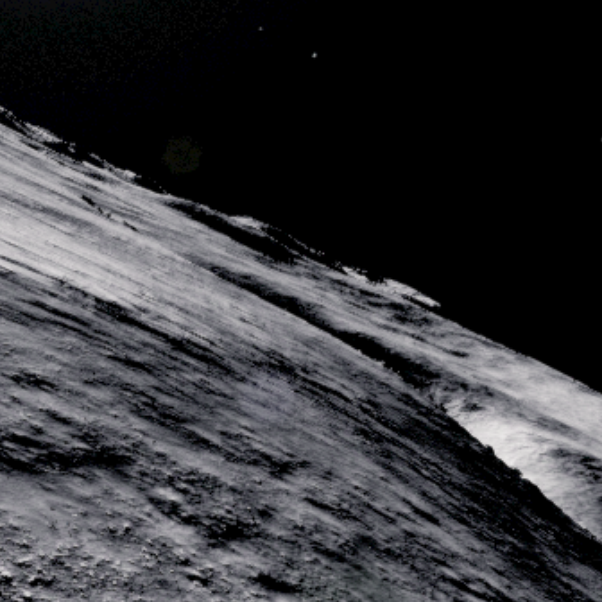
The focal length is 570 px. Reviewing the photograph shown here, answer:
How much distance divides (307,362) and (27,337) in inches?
721

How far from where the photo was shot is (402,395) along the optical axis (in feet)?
119

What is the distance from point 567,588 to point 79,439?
18.3 metres

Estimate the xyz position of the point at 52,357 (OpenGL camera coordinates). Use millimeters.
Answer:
(-5061, -1151, -11118)

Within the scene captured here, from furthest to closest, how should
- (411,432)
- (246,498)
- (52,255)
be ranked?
(411,432) > (52,255) > (246,498)

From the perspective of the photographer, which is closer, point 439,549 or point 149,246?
point 439,549

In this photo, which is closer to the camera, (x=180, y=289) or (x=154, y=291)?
(x=154, y=291)

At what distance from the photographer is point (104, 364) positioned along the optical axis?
12.4 m

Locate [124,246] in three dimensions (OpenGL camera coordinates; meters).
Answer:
(-11.35, 3.47, -35.11)

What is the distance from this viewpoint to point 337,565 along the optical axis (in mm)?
10194

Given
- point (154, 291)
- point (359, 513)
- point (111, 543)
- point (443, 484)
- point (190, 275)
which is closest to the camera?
point (111, 543)

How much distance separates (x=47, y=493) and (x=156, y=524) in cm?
162

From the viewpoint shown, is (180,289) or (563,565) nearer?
(563,565)

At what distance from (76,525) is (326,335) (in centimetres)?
3695

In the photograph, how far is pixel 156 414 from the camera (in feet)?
38.1

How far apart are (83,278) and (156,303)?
339cm

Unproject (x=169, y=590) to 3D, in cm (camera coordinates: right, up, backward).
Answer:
(-157, -334, -675)

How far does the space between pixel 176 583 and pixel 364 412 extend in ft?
62.9

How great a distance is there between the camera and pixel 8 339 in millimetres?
10699

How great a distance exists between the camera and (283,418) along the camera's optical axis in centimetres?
1725

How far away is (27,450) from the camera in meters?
7.59

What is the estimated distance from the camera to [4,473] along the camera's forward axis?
6.80 meters

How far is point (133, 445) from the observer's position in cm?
967
